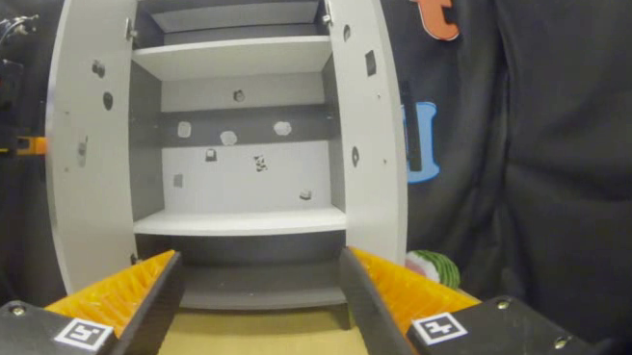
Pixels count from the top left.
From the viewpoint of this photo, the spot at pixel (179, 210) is 92.8 centimeters away.
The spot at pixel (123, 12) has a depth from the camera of 48.4 centimeters.
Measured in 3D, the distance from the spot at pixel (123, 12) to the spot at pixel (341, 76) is 51.5 centimeters.
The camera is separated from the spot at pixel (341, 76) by 60.6 centimeters.
